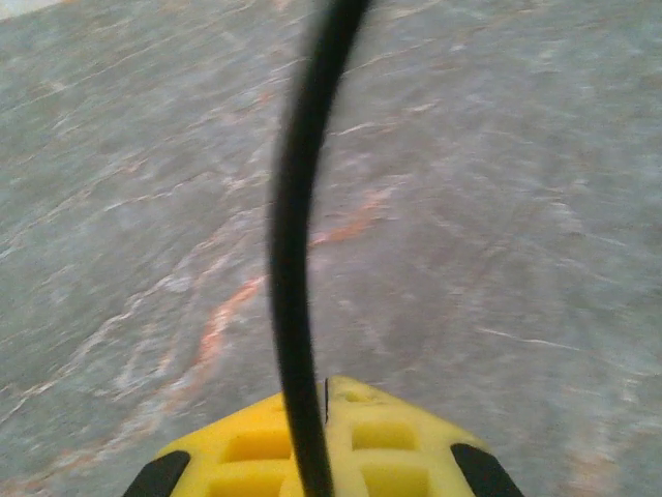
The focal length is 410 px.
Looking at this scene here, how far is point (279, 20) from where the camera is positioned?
0.744 ft

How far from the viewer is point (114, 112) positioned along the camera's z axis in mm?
209

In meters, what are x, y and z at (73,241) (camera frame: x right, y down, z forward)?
(-0.105, -0.003, 0.168)

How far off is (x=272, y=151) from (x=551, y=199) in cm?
11.0

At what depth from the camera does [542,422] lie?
10.8 centimetres

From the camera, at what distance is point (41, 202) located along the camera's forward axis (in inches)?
7.22

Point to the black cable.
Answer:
(290, 260)

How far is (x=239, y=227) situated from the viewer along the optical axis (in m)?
0.158

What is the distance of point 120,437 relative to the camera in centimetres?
12.5

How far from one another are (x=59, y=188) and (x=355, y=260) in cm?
14.4

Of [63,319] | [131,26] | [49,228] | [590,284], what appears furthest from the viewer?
[131,26]

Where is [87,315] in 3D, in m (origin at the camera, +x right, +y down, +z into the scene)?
(-0.088, 0.024, 0.149)

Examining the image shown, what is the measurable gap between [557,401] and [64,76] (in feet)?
0.938

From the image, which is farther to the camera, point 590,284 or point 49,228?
point 49,228

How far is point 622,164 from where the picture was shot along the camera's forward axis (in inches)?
5.69

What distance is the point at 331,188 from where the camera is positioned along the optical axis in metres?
0.160

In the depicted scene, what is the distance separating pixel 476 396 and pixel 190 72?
20.4 cm

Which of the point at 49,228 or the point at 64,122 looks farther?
the point at 64,122
